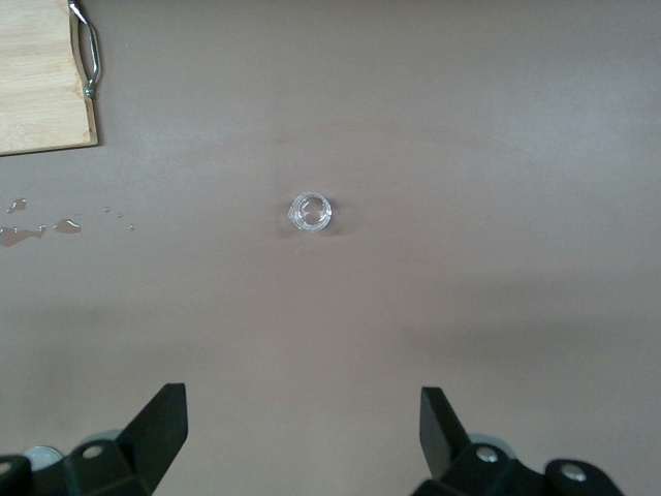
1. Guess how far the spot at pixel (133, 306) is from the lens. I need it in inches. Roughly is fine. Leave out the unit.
22
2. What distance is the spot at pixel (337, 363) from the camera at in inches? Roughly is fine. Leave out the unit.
22
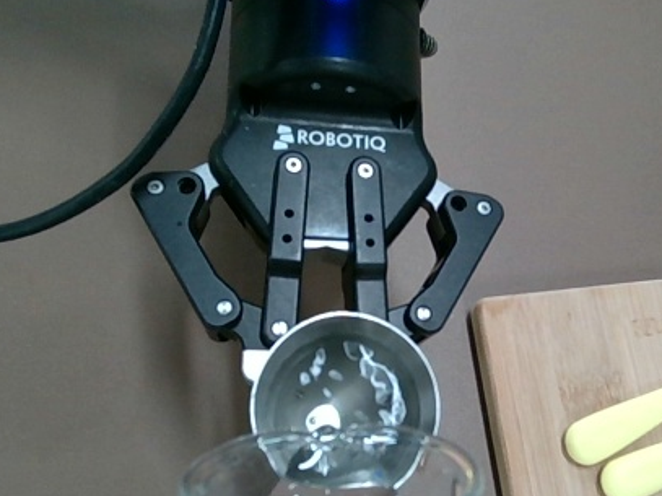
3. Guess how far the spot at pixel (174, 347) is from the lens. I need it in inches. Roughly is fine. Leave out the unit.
13
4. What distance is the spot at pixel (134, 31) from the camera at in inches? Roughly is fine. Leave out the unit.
16
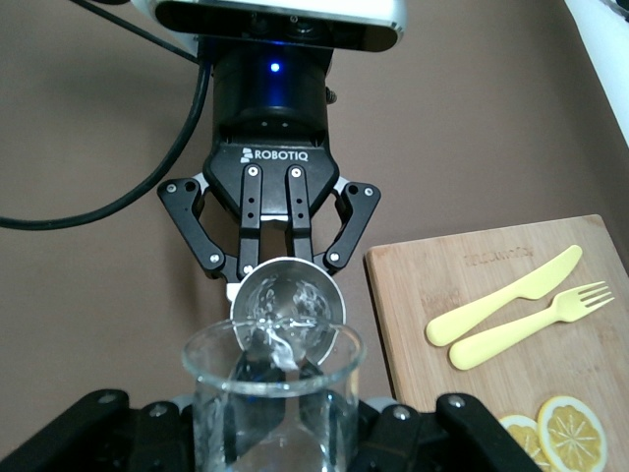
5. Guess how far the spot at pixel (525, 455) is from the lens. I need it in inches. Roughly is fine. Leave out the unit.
3
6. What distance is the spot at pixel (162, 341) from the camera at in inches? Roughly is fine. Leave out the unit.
12
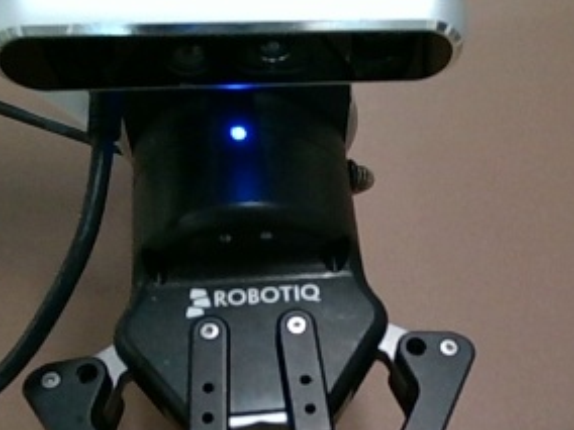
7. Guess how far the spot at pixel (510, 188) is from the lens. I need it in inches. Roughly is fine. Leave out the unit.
16
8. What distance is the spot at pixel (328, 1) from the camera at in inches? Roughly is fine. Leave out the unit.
8
